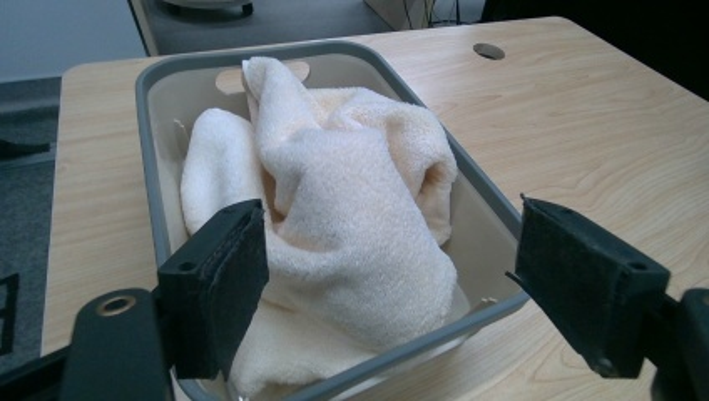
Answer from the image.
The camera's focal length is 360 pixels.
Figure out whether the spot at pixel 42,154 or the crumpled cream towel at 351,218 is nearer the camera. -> the crumpled cream towel at 351,218
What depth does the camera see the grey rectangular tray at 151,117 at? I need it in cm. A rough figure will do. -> 25 centimetres
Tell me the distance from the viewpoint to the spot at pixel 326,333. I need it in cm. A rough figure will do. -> 19 centimetres
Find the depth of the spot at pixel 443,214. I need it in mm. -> 259 millimetres
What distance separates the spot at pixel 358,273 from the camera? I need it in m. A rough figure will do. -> 0.17 metres
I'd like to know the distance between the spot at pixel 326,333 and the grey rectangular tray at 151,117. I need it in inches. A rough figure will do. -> 7 inches
